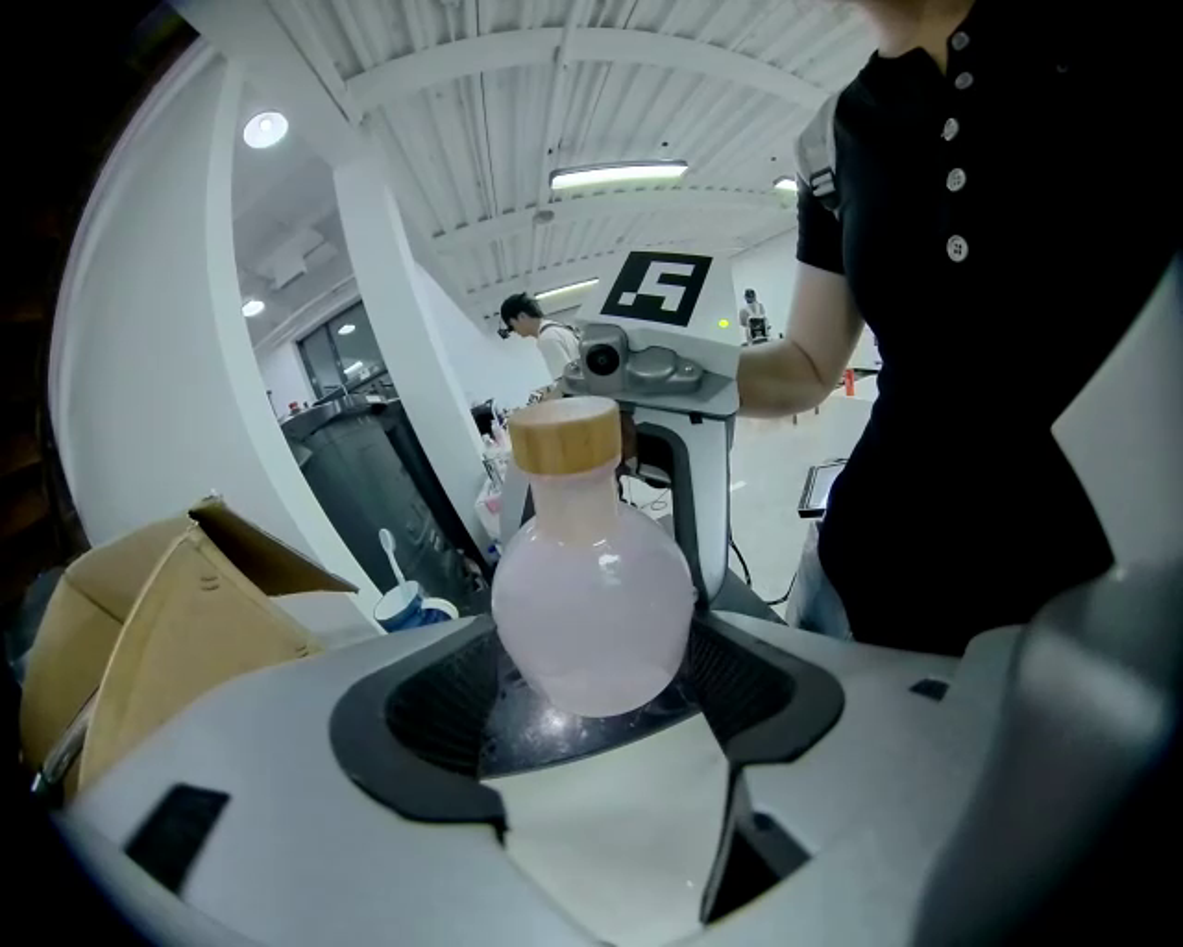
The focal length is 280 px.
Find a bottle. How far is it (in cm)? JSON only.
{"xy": [594, 590], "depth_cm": 8.4}
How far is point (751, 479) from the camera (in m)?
2.046
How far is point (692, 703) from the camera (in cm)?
19.3
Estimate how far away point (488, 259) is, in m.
2.963
